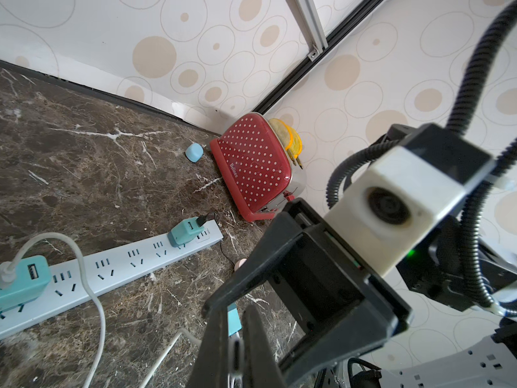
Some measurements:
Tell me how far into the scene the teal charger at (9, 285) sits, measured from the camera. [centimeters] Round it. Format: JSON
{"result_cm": 16}

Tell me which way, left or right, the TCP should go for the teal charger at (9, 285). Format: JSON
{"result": "left"}

